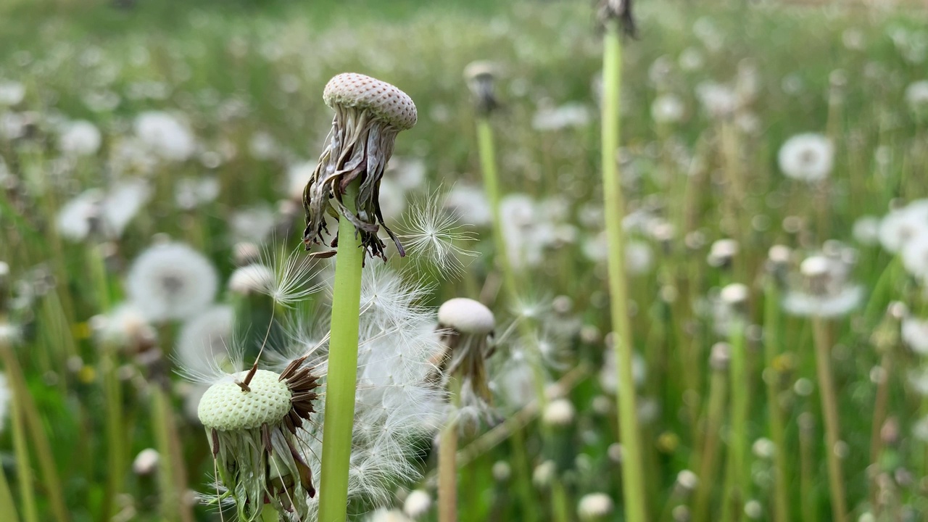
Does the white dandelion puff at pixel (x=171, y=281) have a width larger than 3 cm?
yes
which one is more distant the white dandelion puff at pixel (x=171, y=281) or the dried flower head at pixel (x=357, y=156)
the white dandelion puff
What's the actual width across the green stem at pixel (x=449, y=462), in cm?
about 0.5 cm
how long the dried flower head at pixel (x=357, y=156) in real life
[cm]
about 3.2 cm
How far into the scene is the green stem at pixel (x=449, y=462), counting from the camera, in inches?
about 10.3 in
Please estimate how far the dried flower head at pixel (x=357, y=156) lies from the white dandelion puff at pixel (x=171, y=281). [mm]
about 328 mm
